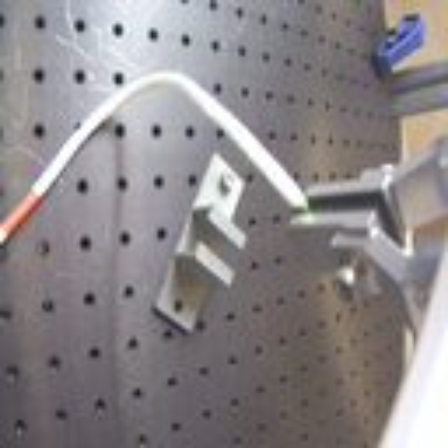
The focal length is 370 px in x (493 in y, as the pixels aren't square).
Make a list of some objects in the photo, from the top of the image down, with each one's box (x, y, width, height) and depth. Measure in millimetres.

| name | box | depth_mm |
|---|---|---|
| blue clamp | [374, 14, 50, 63] | 375 |
| metal bracket | [154, 154, 91, 178] | 217 |

